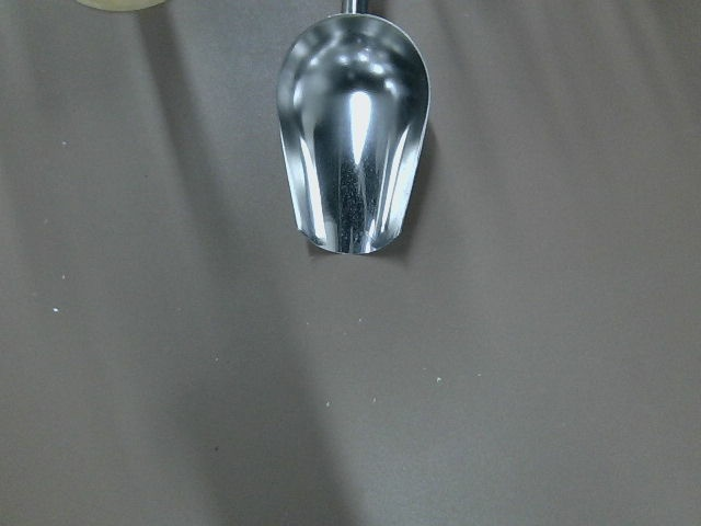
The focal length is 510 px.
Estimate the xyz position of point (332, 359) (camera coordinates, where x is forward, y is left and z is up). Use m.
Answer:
(0.342, 0.013, -0.067)

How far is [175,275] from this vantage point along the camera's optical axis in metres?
0.350

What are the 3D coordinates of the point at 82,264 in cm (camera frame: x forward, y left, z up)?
(35.4, 18.8, -0.2)

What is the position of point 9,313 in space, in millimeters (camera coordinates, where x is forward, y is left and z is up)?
(354, 240, -37)

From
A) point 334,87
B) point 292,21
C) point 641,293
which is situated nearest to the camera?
point 334,87

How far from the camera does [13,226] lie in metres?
0.358

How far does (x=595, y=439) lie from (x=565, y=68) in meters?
0.251

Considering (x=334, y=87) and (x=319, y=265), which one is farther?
(x=319, y=265)

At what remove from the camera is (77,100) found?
36.2 centimetres

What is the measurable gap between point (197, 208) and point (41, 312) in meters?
0.131

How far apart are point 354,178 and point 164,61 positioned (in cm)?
16.6

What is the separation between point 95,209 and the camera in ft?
1.167

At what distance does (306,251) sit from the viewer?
0.348m

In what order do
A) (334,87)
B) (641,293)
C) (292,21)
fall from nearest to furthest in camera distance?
(334,87), (641,293), (292,21)

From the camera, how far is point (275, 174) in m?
0.352

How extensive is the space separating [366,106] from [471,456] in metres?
0.236

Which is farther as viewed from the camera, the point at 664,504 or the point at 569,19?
the point at 569,19

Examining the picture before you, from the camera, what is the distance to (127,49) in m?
0.363

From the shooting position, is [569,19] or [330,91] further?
[569,19]

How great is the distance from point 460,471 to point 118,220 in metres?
0.289

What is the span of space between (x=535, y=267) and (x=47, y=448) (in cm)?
35.4

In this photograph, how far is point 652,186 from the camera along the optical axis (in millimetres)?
340

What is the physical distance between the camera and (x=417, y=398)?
13.31 inches
